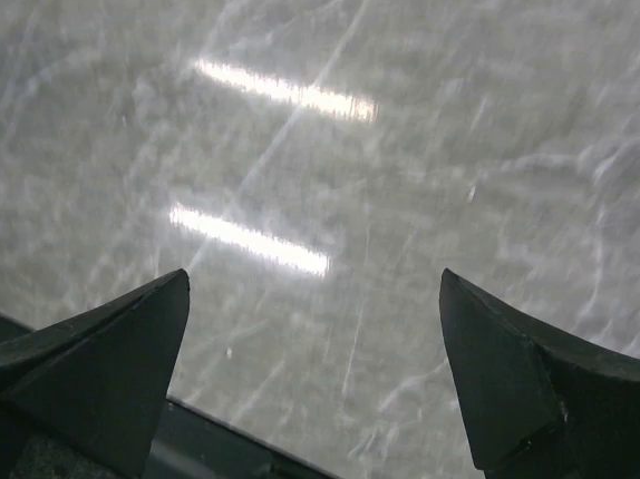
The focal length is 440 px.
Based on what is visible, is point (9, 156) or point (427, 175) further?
point (9, 156)

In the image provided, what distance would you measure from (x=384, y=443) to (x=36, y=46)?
20.31 inches

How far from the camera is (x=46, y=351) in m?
0.081

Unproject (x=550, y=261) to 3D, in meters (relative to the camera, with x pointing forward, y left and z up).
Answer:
(0.324, -0.173, -0.016)

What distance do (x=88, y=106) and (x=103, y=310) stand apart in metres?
0.401

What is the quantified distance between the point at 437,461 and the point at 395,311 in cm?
13.4

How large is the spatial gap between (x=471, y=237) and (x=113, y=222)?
0.343 m

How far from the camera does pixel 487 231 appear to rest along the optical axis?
0.335 m

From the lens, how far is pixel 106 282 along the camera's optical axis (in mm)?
456

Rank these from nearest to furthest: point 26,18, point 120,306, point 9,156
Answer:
point 120,306 → point 26,18 → point 9,156

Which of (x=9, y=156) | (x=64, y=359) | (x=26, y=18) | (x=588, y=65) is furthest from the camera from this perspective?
(x=9, y=156)

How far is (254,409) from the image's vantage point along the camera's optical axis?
421 mm

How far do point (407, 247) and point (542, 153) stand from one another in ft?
0.403

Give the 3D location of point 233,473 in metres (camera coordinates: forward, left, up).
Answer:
(0.436, 0.085, -0.231)

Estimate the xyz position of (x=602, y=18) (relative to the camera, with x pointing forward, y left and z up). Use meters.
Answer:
(0.293, -0.196, 0.153)

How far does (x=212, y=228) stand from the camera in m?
0.409

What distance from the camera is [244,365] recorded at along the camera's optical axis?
0.418 metres

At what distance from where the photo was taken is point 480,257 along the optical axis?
0.340 meters

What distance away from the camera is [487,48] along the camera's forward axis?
31.8cm

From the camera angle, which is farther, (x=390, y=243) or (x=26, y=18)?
(x=26, y=18)

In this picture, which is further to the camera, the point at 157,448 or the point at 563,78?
the point at 157,448

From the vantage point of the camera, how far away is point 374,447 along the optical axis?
388 millimetres

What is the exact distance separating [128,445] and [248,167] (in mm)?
305
